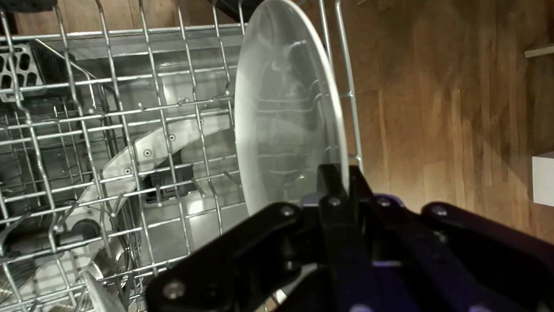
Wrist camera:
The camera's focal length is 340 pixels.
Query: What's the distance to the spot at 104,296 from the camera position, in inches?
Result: 10.9
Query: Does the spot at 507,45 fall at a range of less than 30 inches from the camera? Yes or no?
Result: No.
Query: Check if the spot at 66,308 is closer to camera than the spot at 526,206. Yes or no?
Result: Yes.
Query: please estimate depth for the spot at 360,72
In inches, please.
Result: 46.0
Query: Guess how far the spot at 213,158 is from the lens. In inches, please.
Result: 17.2
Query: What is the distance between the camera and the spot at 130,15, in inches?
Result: 35.3
